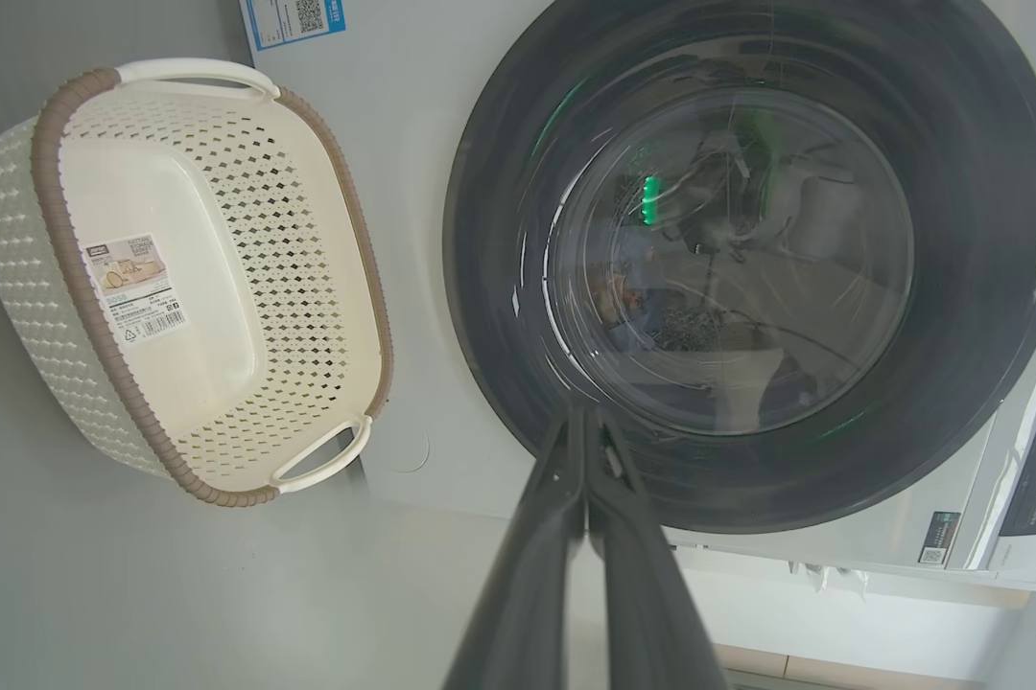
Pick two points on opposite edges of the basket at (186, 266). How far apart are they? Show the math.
True size ≈ 27.3 cm
Opposite edges: (108, 69), (277, 493)
Size in the image = √((277 - 108)² + (493 - 69)²) = 456 px
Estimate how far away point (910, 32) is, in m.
0.288
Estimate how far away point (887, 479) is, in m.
0.384
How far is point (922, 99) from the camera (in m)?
0.308
